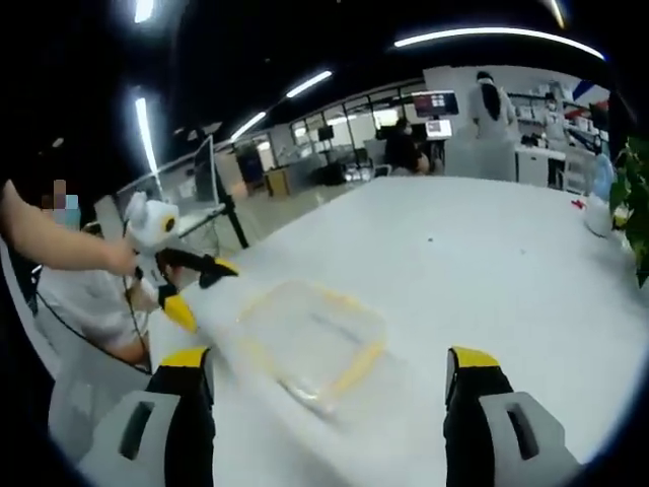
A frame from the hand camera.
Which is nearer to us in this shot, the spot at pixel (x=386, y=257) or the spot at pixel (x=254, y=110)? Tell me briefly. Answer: Going with the spot at pixel (x=386, y=257).
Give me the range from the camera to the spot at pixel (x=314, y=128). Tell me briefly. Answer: Roughly 472 centimeters.
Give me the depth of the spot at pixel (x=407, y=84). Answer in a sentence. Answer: The depth is 378 centimeters.
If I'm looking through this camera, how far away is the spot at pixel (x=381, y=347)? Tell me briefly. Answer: Close to 24 centimeters.
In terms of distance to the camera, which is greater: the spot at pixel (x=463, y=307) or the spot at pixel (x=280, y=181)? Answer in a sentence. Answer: The more distant is the spot at pixel (x=280, y=181).
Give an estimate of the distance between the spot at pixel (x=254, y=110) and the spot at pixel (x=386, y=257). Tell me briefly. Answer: Best guess: 538 centimeters.
